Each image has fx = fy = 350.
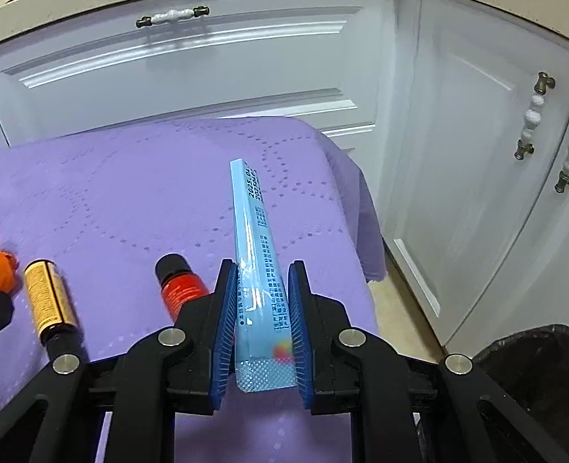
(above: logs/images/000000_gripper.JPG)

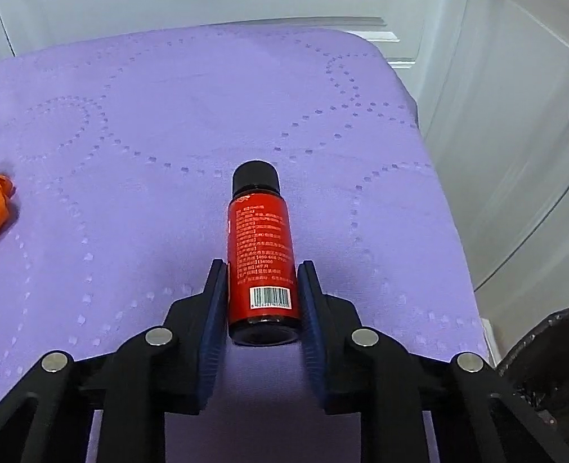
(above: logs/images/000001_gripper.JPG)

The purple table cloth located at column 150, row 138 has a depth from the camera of 0.175 metres.
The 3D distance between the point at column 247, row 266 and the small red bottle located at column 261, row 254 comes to 0.006 metres.
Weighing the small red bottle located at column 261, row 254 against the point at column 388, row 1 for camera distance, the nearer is the small red bottle located at column 261, row 254.
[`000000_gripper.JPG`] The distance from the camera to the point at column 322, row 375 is 0.075 metres.
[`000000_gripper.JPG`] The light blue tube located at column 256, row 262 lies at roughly 0.126 metres from the camera.
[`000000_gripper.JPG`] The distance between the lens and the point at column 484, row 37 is 0.377 metres.
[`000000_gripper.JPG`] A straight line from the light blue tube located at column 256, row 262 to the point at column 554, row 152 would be 0.408 metres long.
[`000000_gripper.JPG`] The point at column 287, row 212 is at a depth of 0.234 metres.
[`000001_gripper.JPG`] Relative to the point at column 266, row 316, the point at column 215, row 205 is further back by 0.047 metres.
